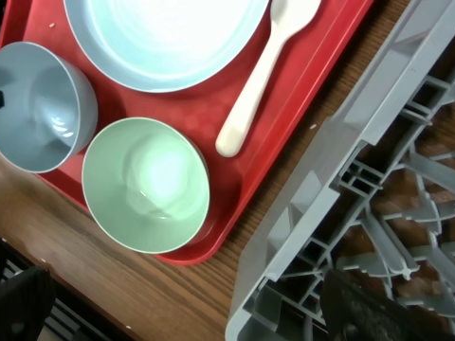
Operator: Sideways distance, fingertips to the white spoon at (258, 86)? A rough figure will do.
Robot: 6 centimetres right
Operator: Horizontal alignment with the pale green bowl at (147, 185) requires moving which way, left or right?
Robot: Left
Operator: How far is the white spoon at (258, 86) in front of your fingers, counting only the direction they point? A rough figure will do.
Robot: 18 centimetres
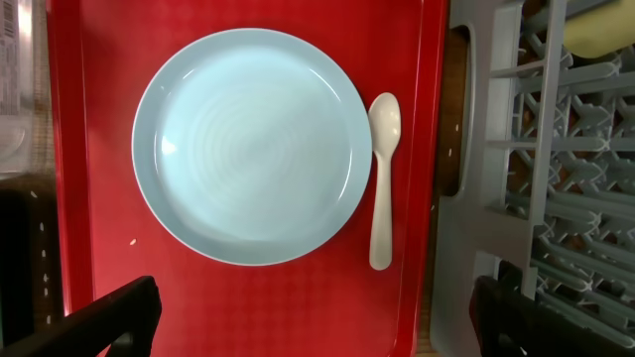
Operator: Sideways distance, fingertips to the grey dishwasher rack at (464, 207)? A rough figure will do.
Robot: 13 centimetres right
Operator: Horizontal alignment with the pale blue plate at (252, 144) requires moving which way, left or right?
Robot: Left
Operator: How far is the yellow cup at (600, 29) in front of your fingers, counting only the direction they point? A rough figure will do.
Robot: 20 centimetres
